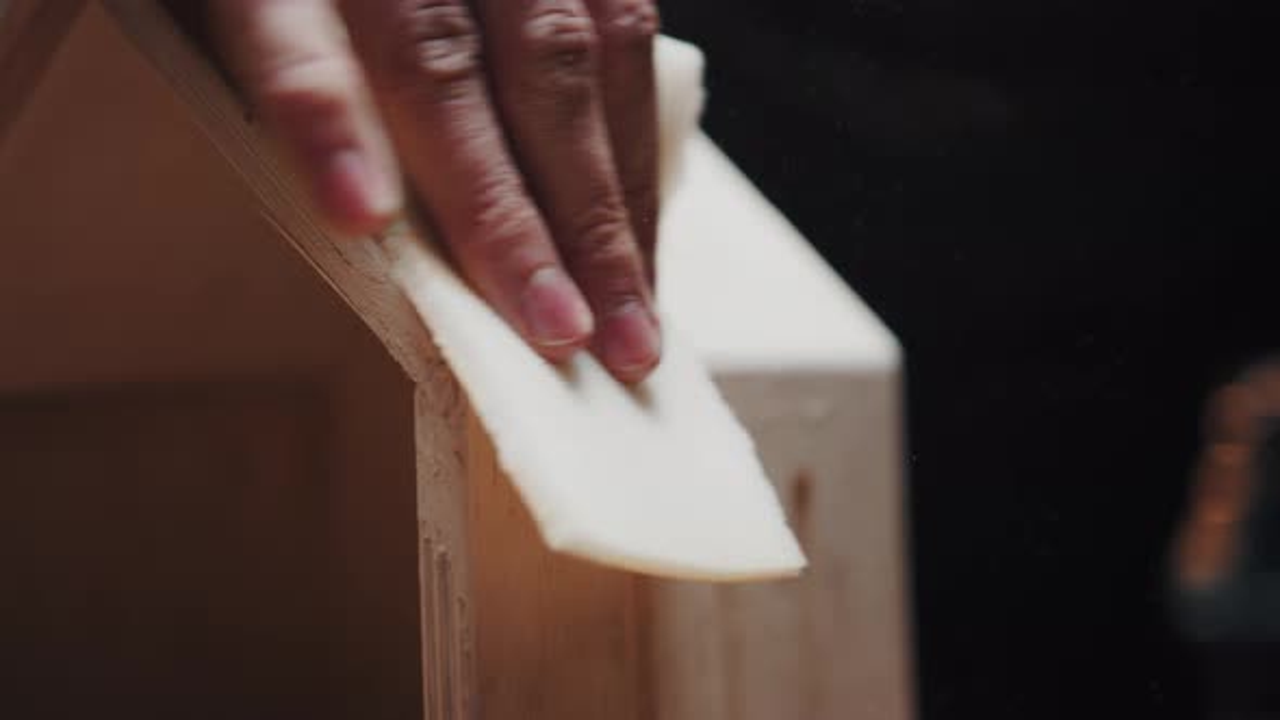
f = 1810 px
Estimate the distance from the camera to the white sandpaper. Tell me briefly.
That's 33.5 cm.
